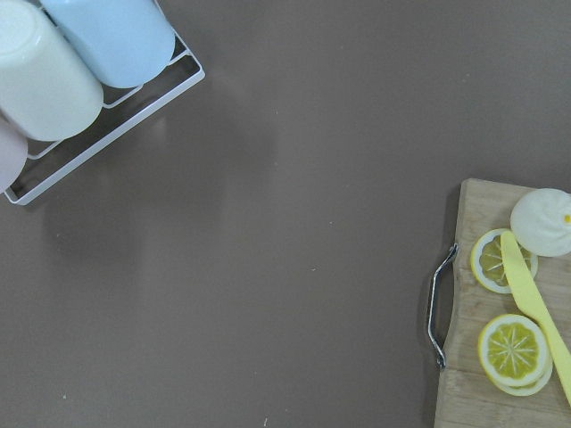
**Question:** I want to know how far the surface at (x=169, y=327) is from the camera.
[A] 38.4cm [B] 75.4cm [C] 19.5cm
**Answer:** [A] 38.4cm

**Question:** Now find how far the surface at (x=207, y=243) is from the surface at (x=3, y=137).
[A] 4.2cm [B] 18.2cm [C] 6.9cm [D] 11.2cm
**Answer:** [B] 18.2cm

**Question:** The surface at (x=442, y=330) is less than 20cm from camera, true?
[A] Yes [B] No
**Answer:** [B] No

